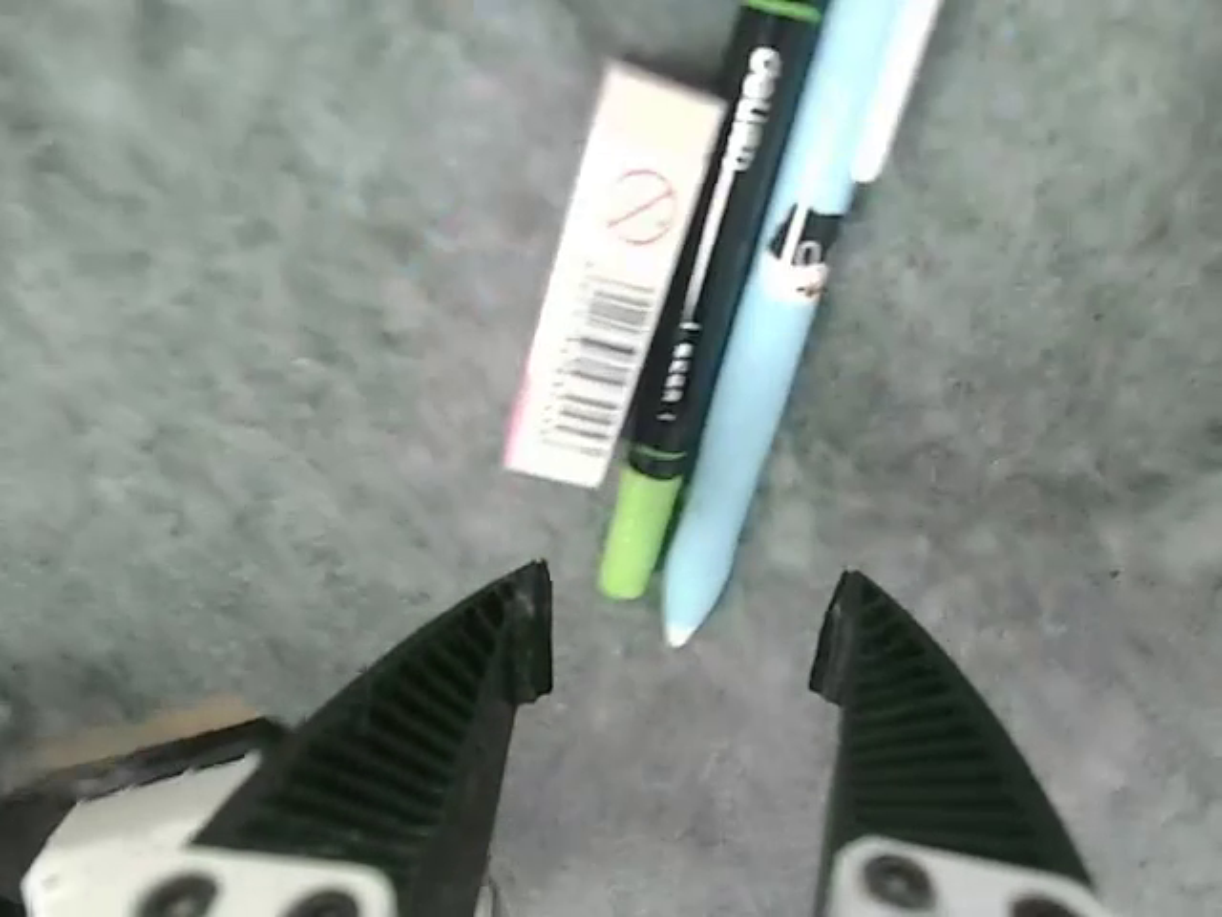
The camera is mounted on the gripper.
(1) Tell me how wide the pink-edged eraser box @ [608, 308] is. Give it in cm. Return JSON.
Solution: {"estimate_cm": 1.6}
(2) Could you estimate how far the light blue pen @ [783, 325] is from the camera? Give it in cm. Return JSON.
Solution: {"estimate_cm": 12.8}
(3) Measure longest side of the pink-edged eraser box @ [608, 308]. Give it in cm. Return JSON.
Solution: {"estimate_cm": 5.8}
